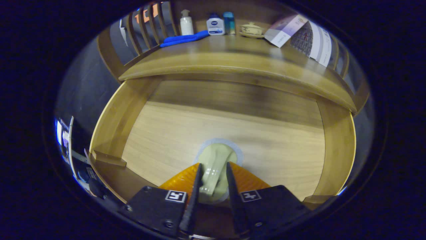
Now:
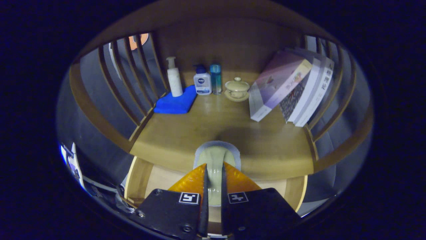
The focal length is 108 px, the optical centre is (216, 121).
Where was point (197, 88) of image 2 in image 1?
[209, 29]
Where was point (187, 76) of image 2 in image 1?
[199, 23]
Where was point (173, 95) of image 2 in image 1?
[183, 34]
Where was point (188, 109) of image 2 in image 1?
[197, 39]
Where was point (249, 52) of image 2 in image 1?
[259, 9]
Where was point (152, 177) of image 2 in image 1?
[139, 121]
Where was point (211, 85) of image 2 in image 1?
[225, 27]
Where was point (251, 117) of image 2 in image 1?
[271, 41]
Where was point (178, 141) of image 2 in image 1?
[183, 52]
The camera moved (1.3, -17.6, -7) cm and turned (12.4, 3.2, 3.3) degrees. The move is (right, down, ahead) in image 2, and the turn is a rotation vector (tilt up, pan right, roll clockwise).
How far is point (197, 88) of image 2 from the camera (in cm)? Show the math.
Same point in image 1: (209, 29)
Lens distortion: too large to triangulate
Estimated depth ≈ 37.4 cm
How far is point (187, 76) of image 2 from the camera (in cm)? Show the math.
Same point in image 1: (199, 23)
Lens distortion: too large to triangulate
Estimated depth ≈ 38.4 cm
